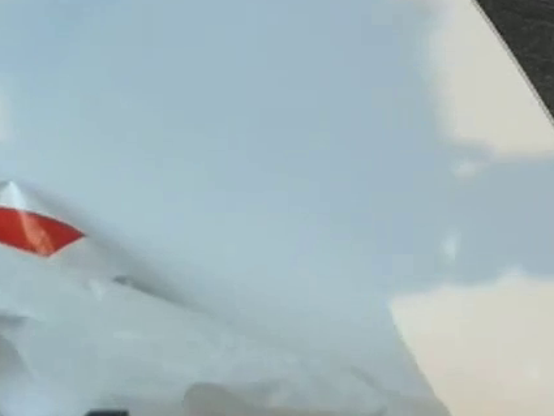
How far does the camera sit from the point at column 402, row 222 (centimeters)?
Estimated at 25.9 centimeters.
Need depth of the point at column 516, row 248 from the camera. (in centimeters)
Somewhere near 26.6 centimeters.
Length of the straight line joining the point at column 516, row 248 and the point at column 125, row 30 (centimeters)?
Somewhere around 11.9 centimeters.
